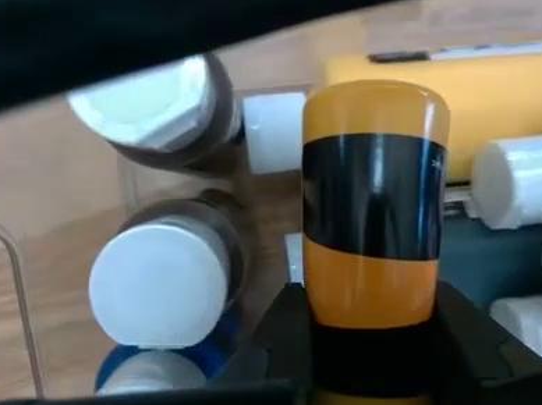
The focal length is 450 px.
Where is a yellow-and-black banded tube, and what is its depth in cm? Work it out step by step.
Position in the image: (375, 121)
Edge pixels: (369, 329), (377, 81)
Size in pixels = √((377 - 369)² + (329 - 81)²) = 248 px
Real size ≈ 4.6 cm
Distance from the camera = focal length × real size / size in pixels = 450 × 4.6 / 248 = 8.3 cm
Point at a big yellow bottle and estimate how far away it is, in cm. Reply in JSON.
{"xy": [520, 86], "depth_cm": 14.0}
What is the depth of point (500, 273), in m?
0.146
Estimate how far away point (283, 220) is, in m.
0.192
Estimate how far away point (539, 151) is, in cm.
12.8
